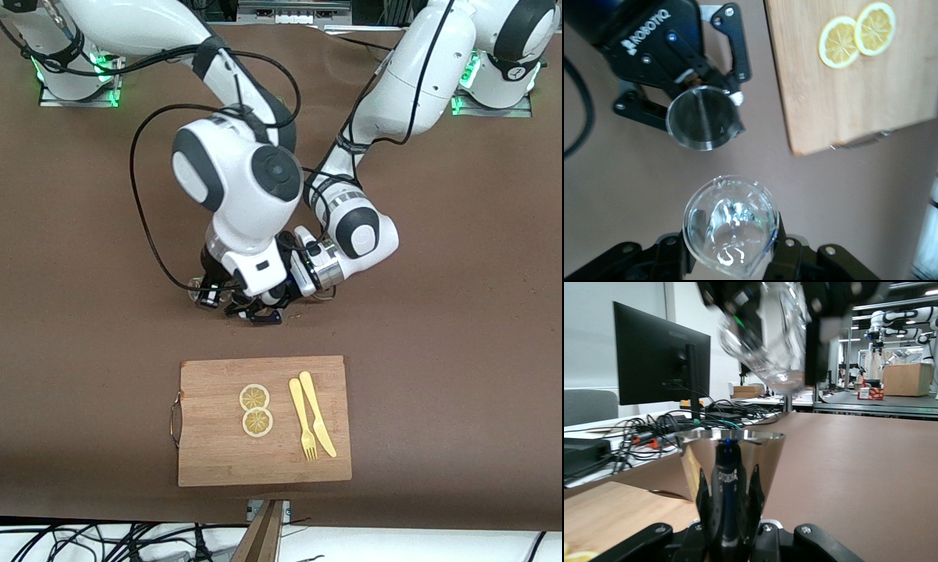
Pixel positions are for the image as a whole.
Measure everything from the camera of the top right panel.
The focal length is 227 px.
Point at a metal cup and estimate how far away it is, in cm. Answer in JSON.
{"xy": [702, 120], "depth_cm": 17.3}
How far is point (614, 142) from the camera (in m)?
0.307
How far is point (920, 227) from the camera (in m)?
0.502
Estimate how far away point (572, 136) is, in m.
0.295
